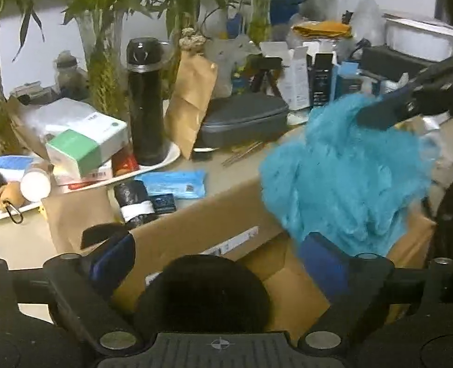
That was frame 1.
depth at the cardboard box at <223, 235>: 319 millimeters
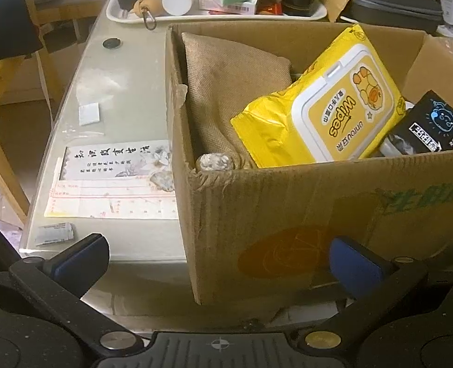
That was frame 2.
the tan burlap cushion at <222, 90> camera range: 227 millimeters
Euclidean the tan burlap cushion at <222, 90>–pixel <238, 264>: 115 millimeters
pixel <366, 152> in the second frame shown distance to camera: 231 millimeters
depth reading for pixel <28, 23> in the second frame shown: 617 millimeters
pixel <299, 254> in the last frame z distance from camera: 218 millimeters
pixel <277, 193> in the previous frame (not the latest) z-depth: 218 millimeters
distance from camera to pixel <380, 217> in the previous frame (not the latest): 201 millimeters
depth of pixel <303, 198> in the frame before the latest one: 215 millimeters
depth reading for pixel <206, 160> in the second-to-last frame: 686 millimeters
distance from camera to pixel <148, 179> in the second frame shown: 365 millimeters
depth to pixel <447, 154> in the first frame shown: 666 millimeters
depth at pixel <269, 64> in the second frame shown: 258 millimeters
